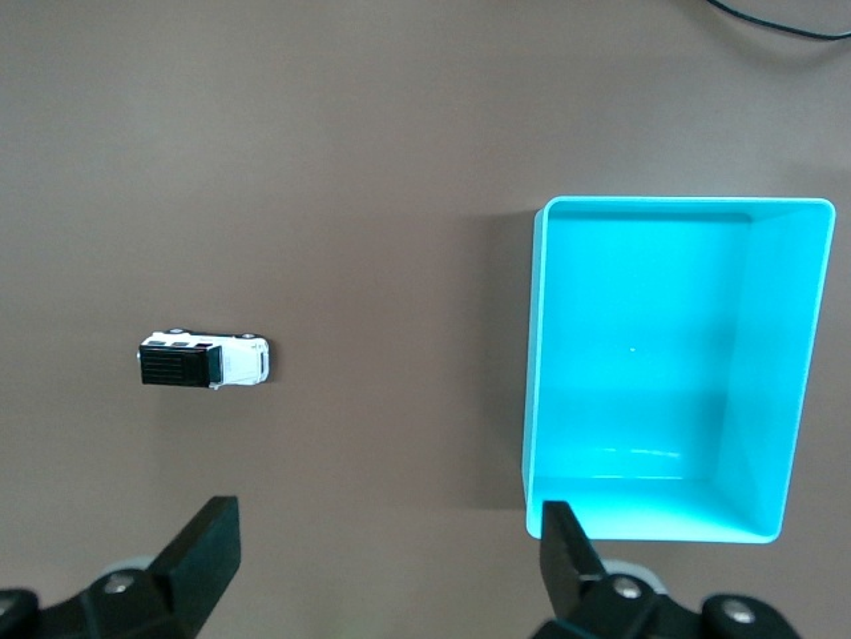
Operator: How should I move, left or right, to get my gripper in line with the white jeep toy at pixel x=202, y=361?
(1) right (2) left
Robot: (2)
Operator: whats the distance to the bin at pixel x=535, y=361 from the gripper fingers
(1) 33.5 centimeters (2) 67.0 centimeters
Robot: (1)
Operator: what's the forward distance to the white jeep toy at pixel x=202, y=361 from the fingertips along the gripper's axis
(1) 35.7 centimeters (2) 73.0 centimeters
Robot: (1)
